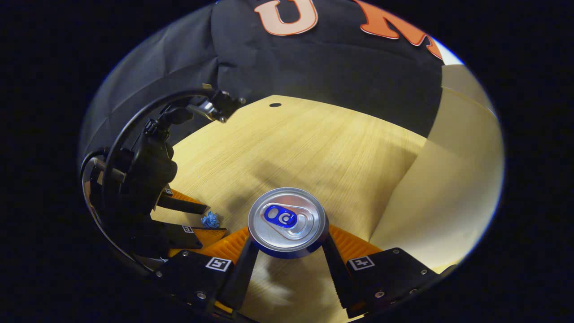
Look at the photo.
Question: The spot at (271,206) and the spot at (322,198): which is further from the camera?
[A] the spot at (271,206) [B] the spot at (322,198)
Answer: B

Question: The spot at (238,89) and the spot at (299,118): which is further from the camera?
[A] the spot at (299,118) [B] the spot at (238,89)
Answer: B

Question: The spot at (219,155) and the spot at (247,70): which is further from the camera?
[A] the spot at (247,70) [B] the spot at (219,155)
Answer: A

